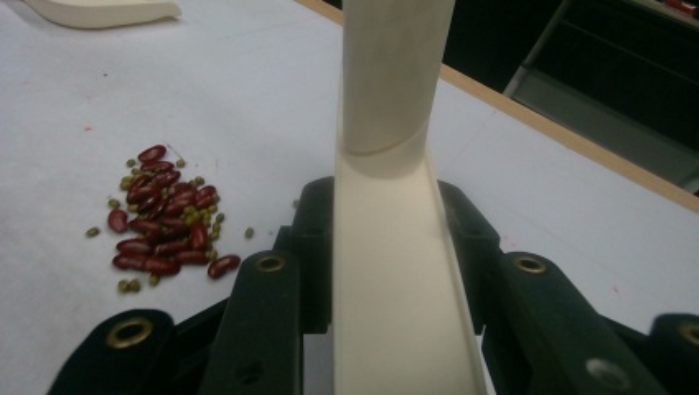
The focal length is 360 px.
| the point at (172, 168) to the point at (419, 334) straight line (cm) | 18.2 |
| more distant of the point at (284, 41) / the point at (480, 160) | point at (284, 41) |
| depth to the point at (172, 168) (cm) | 20.5 |
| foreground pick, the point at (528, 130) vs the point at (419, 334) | point at (419, 334) |
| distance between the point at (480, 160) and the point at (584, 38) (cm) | 135.6 |
